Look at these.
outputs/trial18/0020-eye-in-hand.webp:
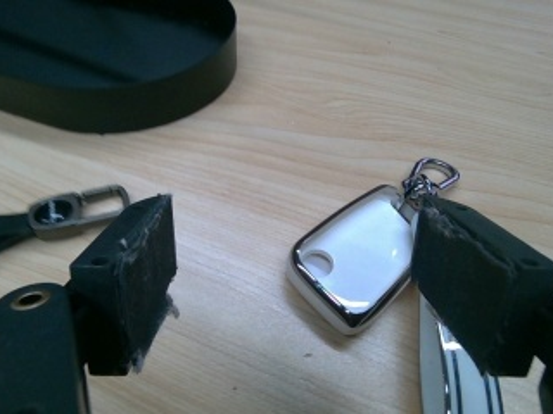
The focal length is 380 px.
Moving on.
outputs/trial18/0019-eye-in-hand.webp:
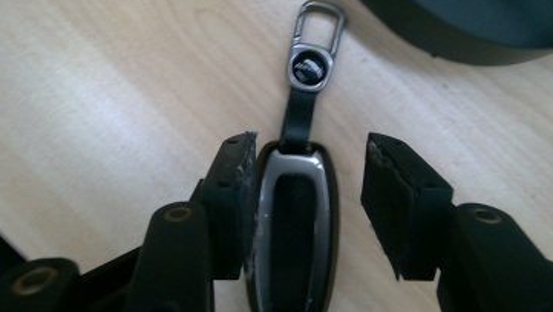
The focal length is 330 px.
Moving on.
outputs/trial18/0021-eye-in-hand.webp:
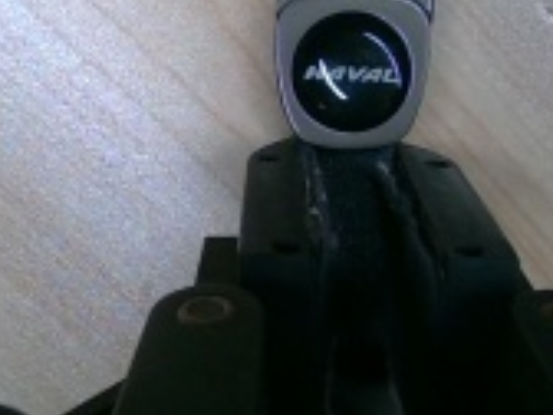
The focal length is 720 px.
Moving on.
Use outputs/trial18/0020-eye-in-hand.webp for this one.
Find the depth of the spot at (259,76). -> about 0.256 meters
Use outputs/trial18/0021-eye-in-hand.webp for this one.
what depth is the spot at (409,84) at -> about 0.078 meters
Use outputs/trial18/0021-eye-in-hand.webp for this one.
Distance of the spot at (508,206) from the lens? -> about 0.108 meters
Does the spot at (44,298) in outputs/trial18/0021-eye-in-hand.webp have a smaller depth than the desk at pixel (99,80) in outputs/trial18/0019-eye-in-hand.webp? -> yes
